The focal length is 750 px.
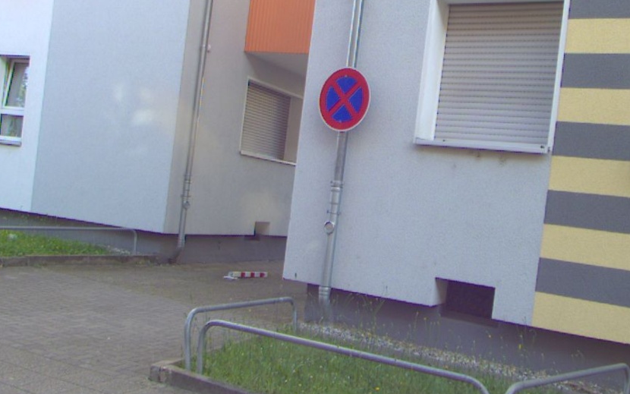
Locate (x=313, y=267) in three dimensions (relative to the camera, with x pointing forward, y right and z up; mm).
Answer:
(7459, -9, -679)

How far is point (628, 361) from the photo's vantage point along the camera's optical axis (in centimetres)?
591

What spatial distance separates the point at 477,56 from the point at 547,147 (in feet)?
3.54

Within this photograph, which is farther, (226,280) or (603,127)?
(226,280)

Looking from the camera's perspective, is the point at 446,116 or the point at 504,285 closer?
the point at 504,285

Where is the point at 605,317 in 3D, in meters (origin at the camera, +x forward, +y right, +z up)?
(5.91, 2.35, -0.94)

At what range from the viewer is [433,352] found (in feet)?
21.8

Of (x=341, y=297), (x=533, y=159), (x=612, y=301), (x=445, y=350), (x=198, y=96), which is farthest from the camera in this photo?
(x=198, y=96)

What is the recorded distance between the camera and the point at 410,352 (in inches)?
257

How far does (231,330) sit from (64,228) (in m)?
6.73

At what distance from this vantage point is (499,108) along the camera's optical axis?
22.3 ft

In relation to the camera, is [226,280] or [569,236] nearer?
[569,236]

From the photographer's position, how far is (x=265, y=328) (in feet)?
25.4

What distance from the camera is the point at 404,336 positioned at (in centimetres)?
701

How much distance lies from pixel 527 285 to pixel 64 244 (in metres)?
7.53

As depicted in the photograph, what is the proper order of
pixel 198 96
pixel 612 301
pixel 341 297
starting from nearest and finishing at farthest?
pixel 612 301
pixel 341 297
pixel 198 96

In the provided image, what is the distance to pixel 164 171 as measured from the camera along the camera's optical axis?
1202cm

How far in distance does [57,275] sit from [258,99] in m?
5.93

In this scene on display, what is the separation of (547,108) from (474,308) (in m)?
1.87

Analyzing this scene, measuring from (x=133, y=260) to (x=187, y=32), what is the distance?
3.55m

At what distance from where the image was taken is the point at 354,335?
23.1 ft

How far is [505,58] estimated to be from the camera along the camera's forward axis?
6845mm

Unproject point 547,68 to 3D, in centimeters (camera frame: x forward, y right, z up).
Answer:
(659, 207, 109)
